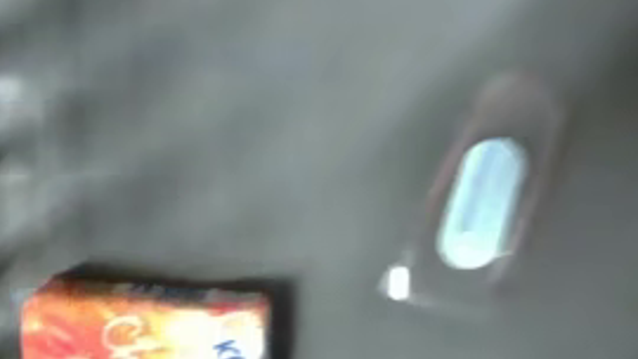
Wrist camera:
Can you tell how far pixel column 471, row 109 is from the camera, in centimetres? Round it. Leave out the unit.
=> 25
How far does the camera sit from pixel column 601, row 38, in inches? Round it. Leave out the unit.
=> 10
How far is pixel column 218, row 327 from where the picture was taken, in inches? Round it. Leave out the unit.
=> 9
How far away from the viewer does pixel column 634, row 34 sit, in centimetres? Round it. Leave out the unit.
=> 25
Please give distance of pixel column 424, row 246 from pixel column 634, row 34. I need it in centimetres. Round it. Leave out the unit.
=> 10
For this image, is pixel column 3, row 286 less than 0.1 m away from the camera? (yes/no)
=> no
